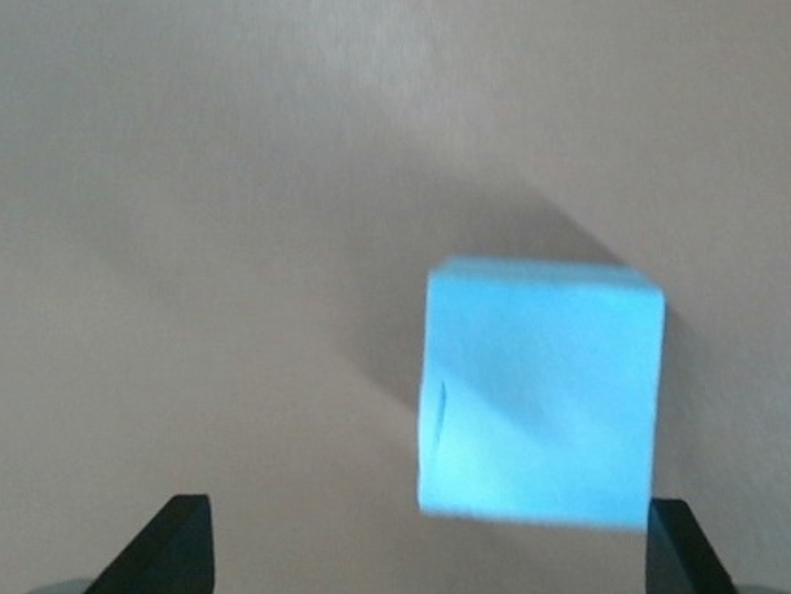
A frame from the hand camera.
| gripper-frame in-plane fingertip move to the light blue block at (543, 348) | Right by 3cm, up by 4cm |
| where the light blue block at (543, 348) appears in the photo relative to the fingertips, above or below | Above |
